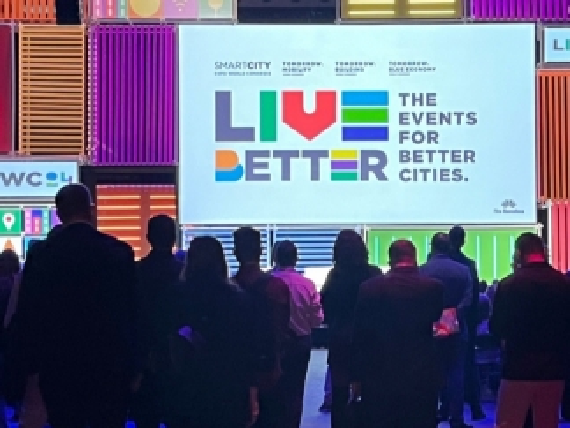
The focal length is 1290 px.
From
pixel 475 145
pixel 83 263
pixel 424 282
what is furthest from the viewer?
pixel 475 145

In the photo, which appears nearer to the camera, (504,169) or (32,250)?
(32,250)

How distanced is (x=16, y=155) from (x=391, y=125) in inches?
164

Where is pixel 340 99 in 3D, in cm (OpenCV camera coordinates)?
(62, -127, 1437)

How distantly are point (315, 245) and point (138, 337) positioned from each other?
29.3 ft

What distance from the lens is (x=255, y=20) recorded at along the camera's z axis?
56.8ft

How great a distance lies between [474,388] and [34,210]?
6.06 metres

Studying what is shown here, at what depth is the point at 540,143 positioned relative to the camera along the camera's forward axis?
1436cm

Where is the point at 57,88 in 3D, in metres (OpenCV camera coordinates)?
(-2.54, -1.40, 14.57)

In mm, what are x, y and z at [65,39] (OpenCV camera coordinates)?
(-2448, -1950, 14588)

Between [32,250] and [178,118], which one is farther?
[178,118]

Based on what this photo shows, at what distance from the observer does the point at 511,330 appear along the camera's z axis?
21.0 ft

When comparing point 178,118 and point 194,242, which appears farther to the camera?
point 178,118

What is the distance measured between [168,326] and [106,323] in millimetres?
421

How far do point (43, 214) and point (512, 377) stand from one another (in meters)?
8.81

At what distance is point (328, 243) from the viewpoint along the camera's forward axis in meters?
14.3

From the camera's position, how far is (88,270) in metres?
5.30

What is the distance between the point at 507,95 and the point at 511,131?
1.30ft

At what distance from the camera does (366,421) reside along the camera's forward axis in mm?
6193

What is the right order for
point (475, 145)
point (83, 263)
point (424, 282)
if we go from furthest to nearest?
1. point (475, 145)
2. point (424, 282)
3. point (83, 263)

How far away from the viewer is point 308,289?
25.8 ft

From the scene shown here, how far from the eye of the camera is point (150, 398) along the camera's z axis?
20.2ft

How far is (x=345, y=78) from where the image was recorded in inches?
567
